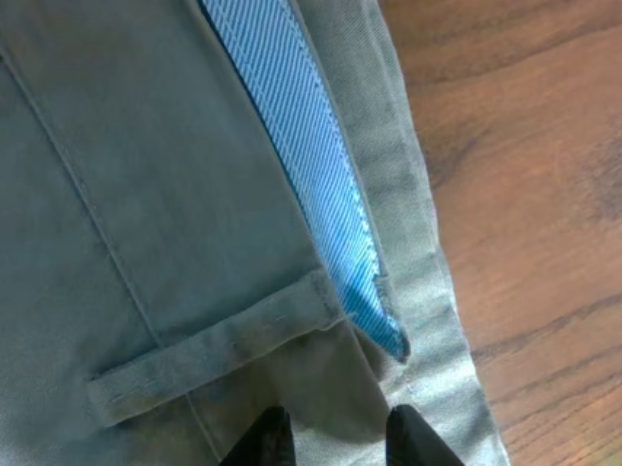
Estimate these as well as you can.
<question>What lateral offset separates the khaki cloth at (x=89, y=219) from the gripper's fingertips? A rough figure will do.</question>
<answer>For the khaki cloth at (x=89, y=219): 2 in left.</answer>
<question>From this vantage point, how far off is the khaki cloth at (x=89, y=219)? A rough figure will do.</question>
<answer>The camera is 4 in from the khaki cloth at (x=89, y=219).</answer>
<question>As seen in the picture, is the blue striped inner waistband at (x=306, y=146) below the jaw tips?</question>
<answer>No.</answer>
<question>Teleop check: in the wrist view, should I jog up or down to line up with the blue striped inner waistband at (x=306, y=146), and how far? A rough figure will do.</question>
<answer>Shift 2 in up to line up.</answer>
